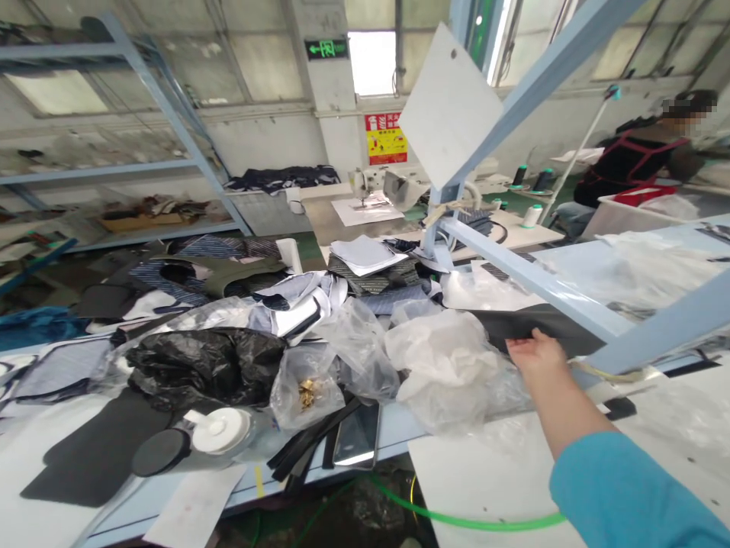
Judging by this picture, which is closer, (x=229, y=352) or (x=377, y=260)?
(x=229, y=352)

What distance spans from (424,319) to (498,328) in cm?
13.8

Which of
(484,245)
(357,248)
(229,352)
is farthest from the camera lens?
(357,248)

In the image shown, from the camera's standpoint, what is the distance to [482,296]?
0.702m

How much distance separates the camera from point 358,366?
44.6 centimetres

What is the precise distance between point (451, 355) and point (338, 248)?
43.4 cm

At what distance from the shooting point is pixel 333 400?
0.451 metres

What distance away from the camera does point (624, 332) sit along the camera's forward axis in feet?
1.023

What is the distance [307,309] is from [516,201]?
155.5cm

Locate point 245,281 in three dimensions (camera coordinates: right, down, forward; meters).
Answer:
(-0.498, 0.044, 1.039)

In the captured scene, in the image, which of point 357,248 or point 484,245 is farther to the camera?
point 357,248

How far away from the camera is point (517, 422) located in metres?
0.426

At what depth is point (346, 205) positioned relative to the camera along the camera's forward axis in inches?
60.89

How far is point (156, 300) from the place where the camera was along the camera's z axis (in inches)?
37.19

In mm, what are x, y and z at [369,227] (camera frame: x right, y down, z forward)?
(33, -398, 1574)

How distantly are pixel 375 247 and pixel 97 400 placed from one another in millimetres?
827

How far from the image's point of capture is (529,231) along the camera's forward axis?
111.4 cm

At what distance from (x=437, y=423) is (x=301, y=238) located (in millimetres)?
3157

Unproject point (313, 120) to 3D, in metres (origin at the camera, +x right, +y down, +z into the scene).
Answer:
(-0.559, -2.232, 2.712)

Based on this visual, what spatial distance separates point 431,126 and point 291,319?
2.197 ft

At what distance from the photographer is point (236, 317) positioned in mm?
663

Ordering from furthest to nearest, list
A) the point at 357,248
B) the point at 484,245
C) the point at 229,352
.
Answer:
1. the point at 357,248
2. the point at 484,245
3. the point at 229,352
